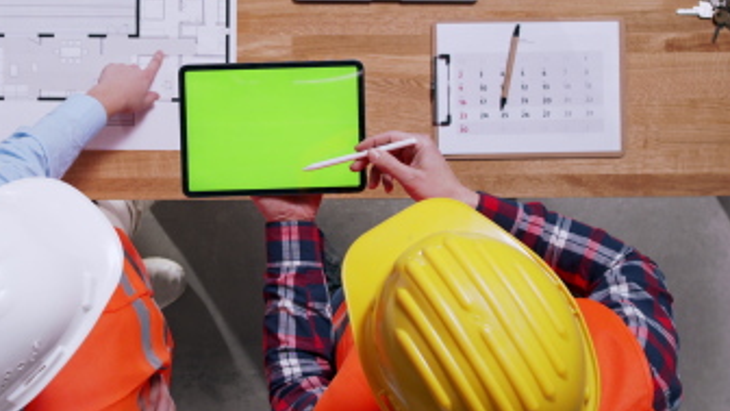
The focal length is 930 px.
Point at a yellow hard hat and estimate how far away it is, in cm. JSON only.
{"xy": [470, 344], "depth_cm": 89.4}
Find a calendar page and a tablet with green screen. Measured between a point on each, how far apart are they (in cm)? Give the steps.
Calendar page: at (531, 90), depth ≈ 135.1 cm
Tablet with green screen: at (270, 127), depth ≈ 132.5 cm
Gap in the image plane ≈ 38.4 cm
Depth gap = 135.1 − 132.5 = 2.6 cm
Straight-line distance = √(gap in the image plane² + depth gap²) = √(38.4² + 2.6²) = 38.5 cm
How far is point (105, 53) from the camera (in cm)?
137.0
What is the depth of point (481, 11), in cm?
136.5
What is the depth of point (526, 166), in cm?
136.1
